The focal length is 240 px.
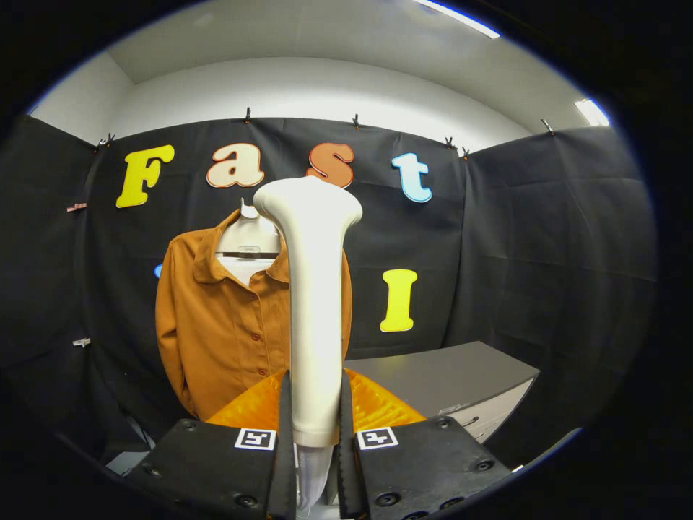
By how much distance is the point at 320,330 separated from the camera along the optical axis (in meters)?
0.116

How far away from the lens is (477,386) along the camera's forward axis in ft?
1.446

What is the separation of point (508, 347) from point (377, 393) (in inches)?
45.39

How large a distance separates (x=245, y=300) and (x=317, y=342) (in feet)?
1.292

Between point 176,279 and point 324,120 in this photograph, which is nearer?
point 176,279

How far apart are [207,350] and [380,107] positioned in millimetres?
1506

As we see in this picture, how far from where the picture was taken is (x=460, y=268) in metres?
1.166

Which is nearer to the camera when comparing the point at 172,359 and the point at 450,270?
the point at 172,359

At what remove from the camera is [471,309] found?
43.49 inches

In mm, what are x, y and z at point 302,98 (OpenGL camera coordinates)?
(-193, 982, -949)

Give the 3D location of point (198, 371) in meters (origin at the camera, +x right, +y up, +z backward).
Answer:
(-0.328, -0.290, -0.399)

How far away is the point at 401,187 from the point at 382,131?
37.5 centimetres

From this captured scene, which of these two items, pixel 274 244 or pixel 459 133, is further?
pixel 459 133

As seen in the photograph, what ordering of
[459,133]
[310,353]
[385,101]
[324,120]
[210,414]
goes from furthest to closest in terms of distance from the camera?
1. [459,133]
2. [385,101]
3. [324,120]
4. [210,414]
5. [310,353]

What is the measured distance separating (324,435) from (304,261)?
11.3 cm

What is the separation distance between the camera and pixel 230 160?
0.824 m

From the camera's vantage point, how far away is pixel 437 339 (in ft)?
3.791

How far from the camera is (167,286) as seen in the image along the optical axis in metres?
0.411

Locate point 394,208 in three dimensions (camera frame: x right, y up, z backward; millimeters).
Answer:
(221, 268, -1039)

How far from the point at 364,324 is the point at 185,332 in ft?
2.485

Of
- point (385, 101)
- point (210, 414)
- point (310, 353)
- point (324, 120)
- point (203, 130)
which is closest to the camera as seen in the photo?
point (310, 353)

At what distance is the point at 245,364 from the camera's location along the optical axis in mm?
438

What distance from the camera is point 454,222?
114.8 centimetres
